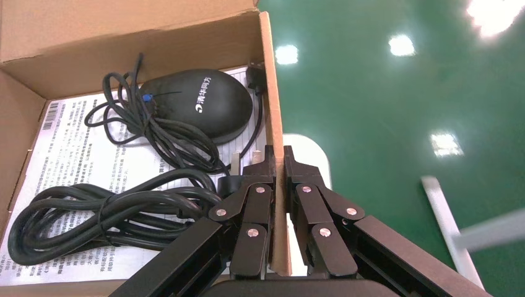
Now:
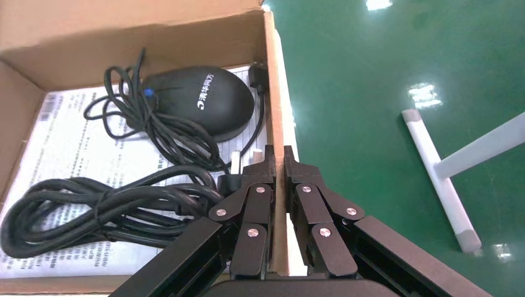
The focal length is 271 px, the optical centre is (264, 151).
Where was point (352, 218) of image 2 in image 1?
on the gripper
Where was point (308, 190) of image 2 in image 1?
on the gripper
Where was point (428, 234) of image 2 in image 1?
out of view
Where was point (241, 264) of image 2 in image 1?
on the gripper
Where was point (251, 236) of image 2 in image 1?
on the gripper
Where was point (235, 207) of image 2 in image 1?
on the gripper
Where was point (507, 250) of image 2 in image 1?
out of view
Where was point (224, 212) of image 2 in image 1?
on the gripper
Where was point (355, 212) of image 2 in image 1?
on the gripper
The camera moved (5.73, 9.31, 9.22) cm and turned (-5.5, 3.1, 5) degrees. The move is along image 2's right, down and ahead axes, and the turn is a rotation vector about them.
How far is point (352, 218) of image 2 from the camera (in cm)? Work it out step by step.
Match in image 1: it moves with the camera, so can't triangulate
Depth ~ 9.6 cm
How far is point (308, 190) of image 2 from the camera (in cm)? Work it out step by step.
Match in image 1: it moves with the camera, so can't triangulate
Depth ~ 11.2 cm
